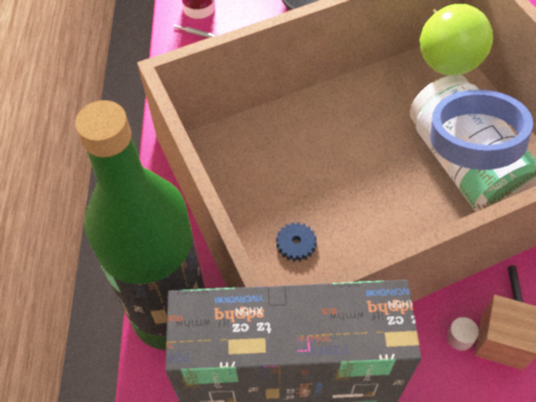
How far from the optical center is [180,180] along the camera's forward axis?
70.5 centimetres

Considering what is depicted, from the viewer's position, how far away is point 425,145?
0.756m

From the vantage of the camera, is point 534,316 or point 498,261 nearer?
point 534,316

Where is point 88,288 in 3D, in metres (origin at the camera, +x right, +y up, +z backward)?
(-0.441, -0.215, -1.659)

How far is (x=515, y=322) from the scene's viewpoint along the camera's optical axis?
0.603 m

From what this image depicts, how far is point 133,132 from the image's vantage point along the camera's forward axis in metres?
1.907

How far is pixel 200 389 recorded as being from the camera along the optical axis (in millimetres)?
469

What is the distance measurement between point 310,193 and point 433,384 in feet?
0.759

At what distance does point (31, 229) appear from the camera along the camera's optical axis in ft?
4.502

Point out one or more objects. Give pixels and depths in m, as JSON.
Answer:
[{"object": "cap", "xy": [462, 333], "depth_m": 0.623}, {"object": "bottle", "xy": [136, 224], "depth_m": 0.463}]

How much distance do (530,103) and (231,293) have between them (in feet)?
1.514

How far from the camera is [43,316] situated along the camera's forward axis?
143.6 cm

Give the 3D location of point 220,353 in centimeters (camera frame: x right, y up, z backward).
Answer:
(-3.1, -9.8, -43.6)

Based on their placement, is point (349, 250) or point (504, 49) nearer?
point (349, 250)

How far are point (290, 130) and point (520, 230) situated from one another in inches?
10.84

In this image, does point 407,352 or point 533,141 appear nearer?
point 407,352

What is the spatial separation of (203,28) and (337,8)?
0.699 feet

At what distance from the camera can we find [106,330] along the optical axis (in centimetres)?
160.2
